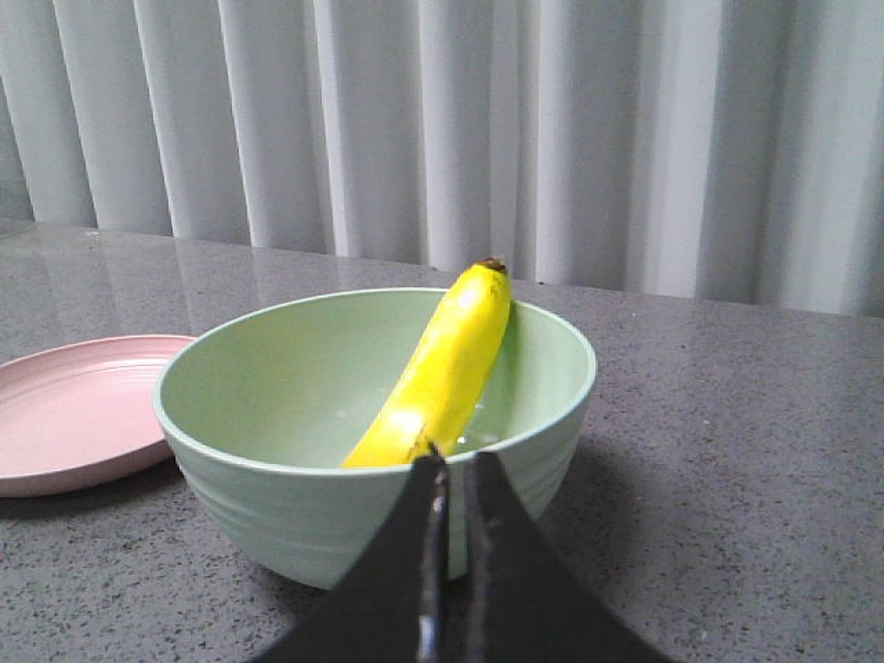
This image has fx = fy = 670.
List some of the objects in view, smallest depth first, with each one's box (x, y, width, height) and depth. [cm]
- yellow banana: [341, 258, 170, 209], 33.7 cm
- light green bowl: [155, 289, 440, 299], 36.3 cm
- pink plate: [0, 334, 193, 163], 46.1 cm

